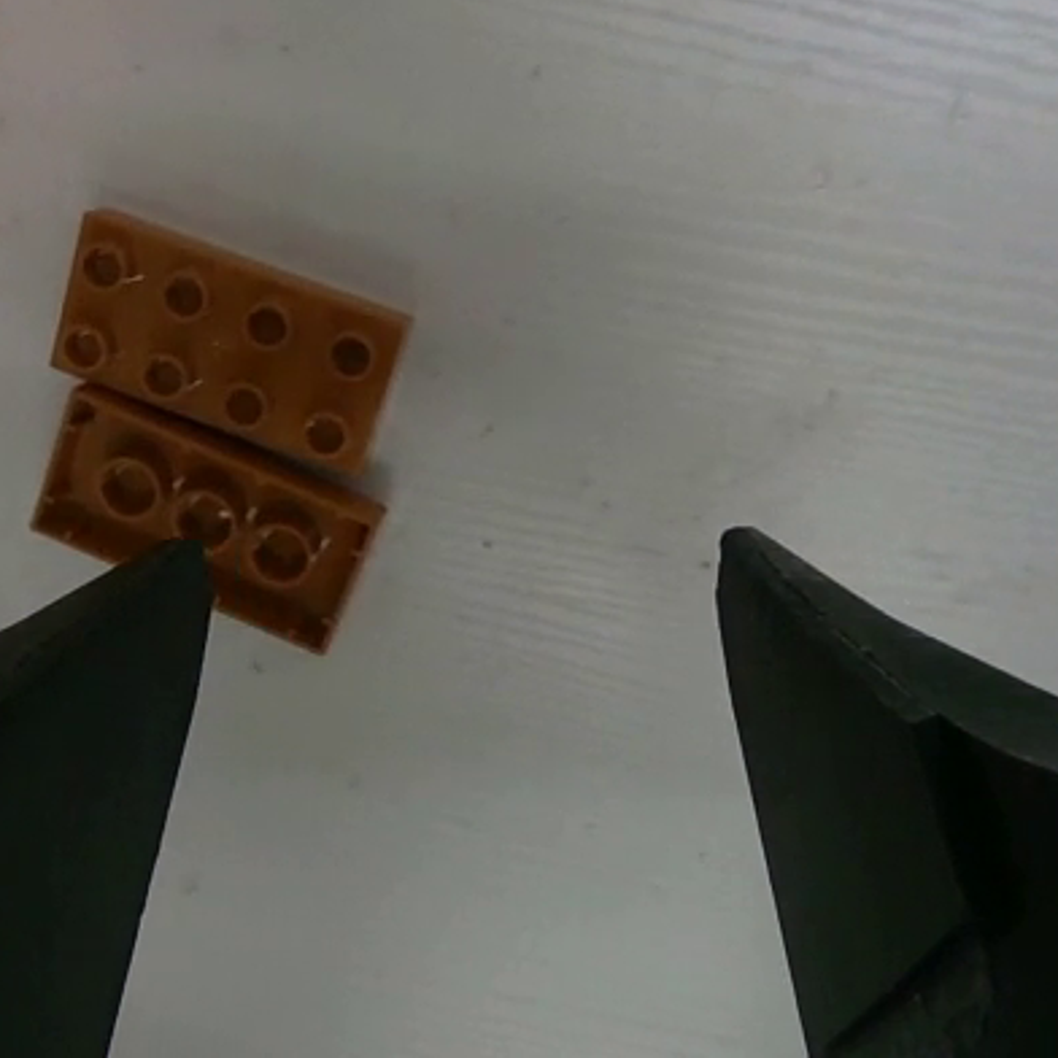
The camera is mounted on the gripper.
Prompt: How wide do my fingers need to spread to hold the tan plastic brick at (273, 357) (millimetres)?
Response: 32

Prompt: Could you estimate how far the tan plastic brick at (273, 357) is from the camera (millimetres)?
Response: 199

